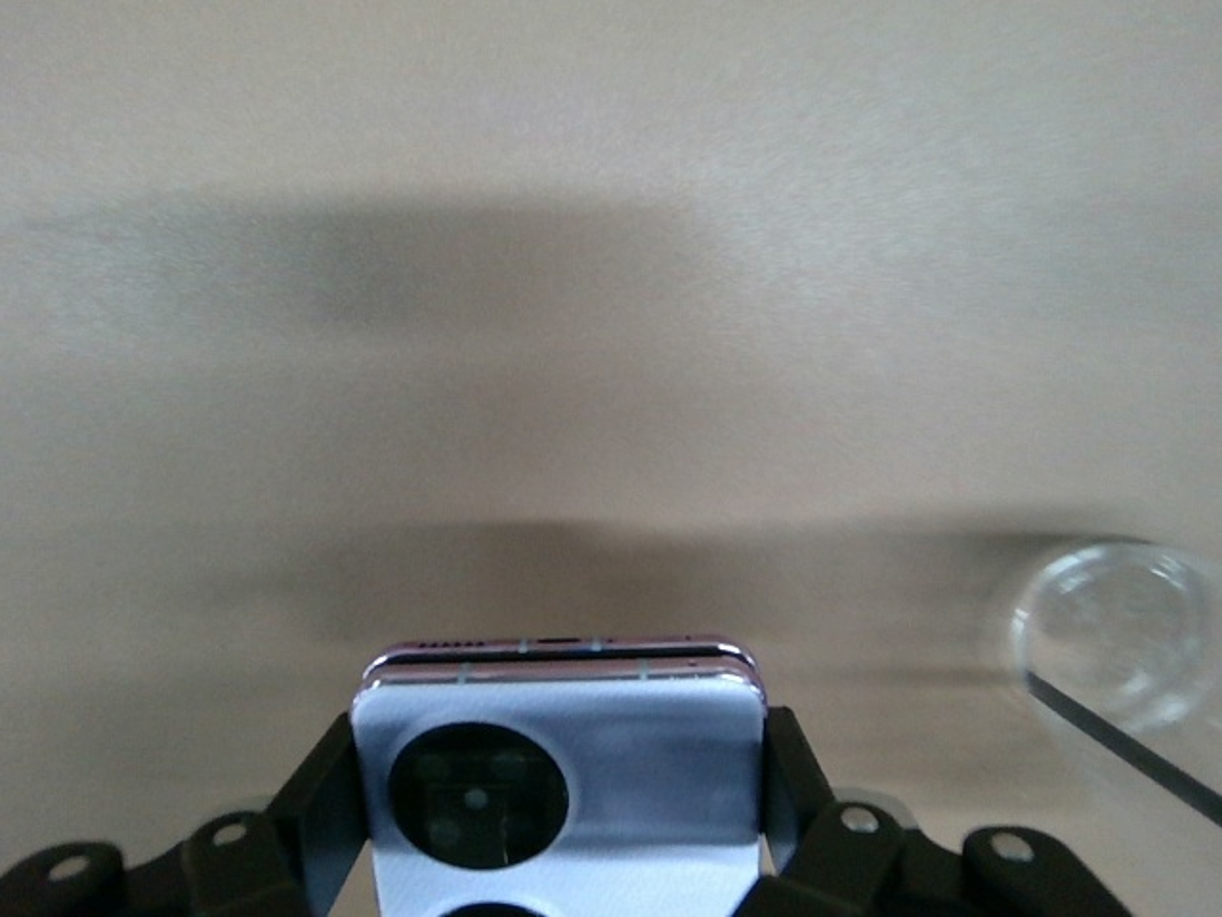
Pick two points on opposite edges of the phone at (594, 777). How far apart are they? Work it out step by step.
Real span ≈ 7.0 cm
Opposite edges: (364, 780), (759, 775)
Apparent span = √((759 − 364)² + (780 − 775)²) = 395 px
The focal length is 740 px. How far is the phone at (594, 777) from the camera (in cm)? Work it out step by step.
Depth = focal length × real span / apparent span = 740 × 7.0 / 395 = 13.1 cm
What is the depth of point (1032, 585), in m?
0.215
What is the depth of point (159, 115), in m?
0.185
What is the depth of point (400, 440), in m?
0.206
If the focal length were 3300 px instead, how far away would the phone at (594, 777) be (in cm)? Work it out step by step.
Depth = focal length × real span / apparent span = 3300 × 7.0 / 395 = 58.5 cm
